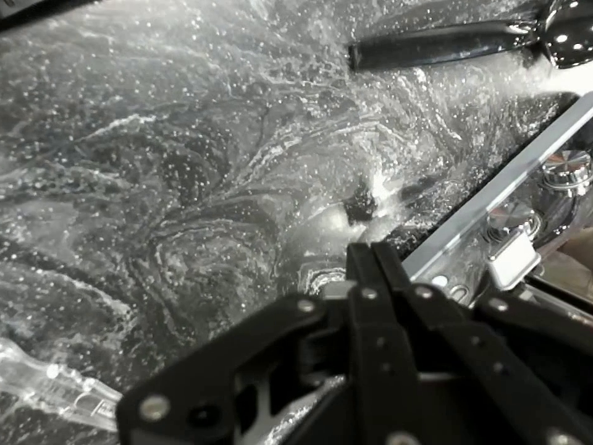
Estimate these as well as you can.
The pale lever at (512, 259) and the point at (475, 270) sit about 2.9 in from each other.
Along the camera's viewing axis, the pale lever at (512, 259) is 10.2 in out.
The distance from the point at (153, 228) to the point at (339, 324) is 6.1 in.
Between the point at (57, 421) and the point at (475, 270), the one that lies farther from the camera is the point at (475, 270).
